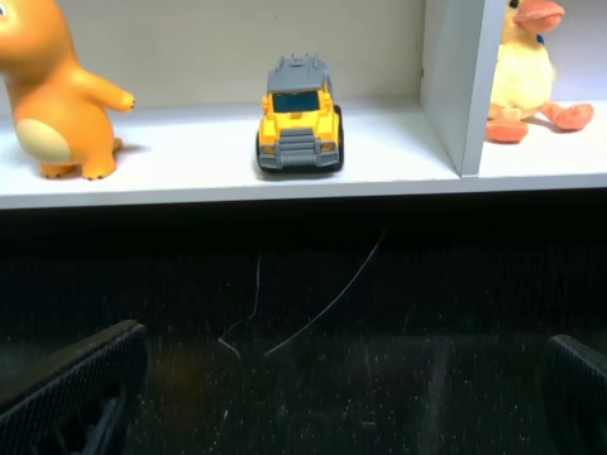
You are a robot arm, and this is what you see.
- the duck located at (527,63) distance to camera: 31.8 cm
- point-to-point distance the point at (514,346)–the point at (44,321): 35.7 cm
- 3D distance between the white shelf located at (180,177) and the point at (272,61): 18.8 cm
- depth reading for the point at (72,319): 33.6 cm
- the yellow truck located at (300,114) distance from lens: 28.3 cm
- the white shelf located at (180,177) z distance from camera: 31.7 cm
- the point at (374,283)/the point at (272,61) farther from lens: the point at (272,61)
